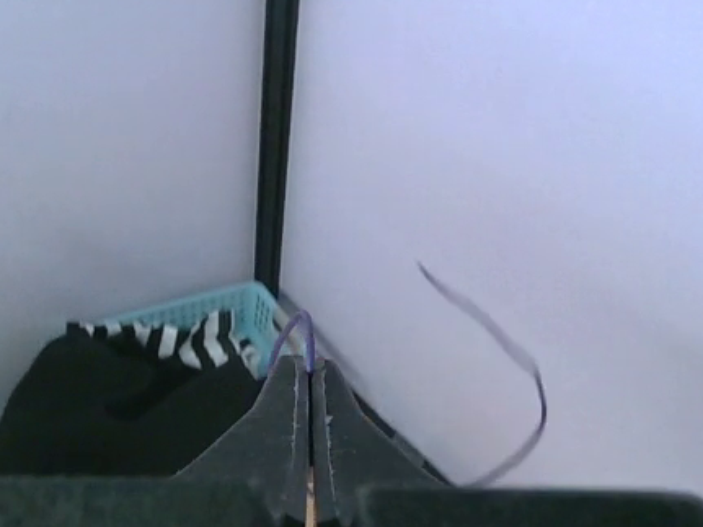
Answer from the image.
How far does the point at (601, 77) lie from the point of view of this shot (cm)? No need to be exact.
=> 49 cm
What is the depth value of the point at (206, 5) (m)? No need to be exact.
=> 0.72 m
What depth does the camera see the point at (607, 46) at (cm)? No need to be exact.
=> 48 cm
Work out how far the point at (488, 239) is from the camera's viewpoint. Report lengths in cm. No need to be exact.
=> 63 cm
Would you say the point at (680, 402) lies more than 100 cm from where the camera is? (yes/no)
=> no
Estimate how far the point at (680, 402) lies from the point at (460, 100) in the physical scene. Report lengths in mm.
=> 324 mm
